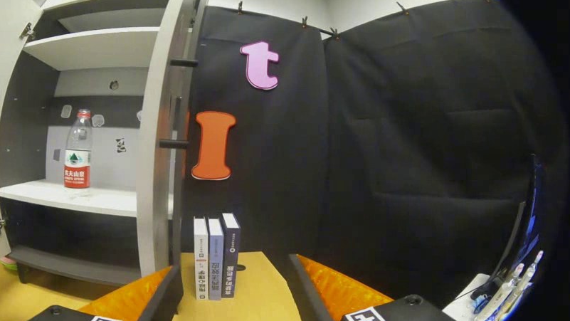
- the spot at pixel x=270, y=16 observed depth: 101.8 cm
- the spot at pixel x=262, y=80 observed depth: 98.8 cm
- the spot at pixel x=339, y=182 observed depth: 112.8 cm
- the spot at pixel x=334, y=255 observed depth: 109.1 cm
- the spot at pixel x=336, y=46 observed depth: 113.6 cm
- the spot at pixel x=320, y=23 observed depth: 126.3 cm
